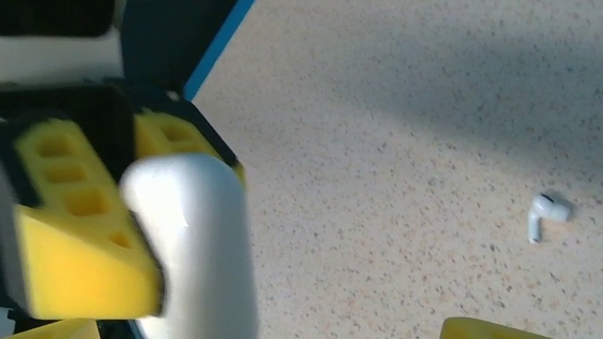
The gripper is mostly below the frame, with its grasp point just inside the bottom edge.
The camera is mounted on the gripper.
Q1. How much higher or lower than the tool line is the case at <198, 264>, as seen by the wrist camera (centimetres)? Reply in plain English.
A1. I'd say 1.1 cm up.

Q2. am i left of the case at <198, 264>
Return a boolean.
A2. false

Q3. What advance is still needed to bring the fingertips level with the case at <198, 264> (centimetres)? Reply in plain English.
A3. Approximately 1.2 cm.

